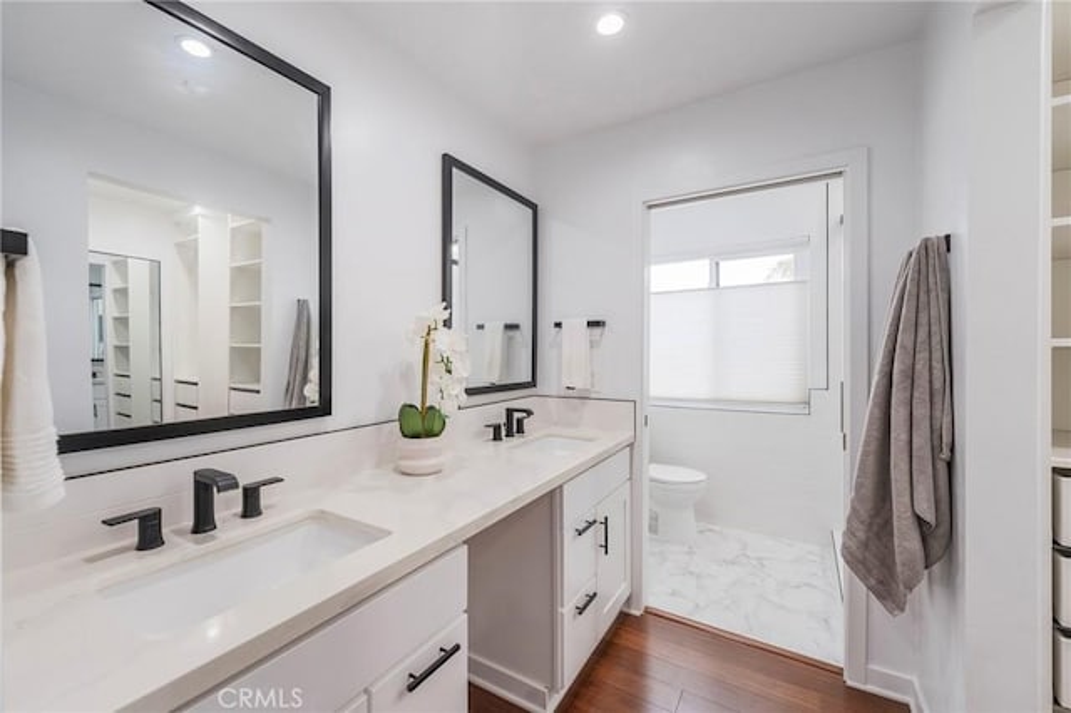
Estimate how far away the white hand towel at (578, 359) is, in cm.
225.8
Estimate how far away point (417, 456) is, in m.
1.456
